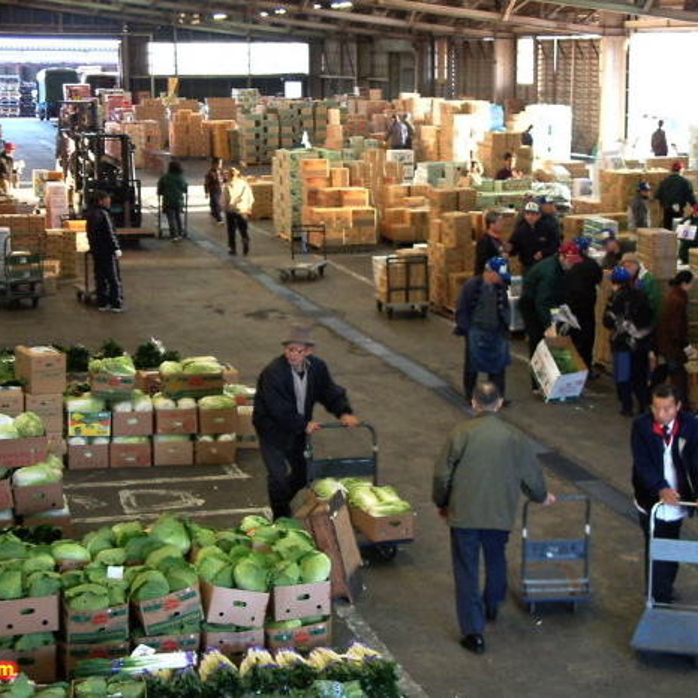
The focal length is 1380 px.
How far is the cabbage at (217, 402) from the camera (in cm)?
1364.8
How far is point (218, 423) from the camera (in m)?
13.609
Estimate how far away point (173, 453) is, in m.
13.492
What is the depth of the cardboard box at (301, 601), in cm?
885.2
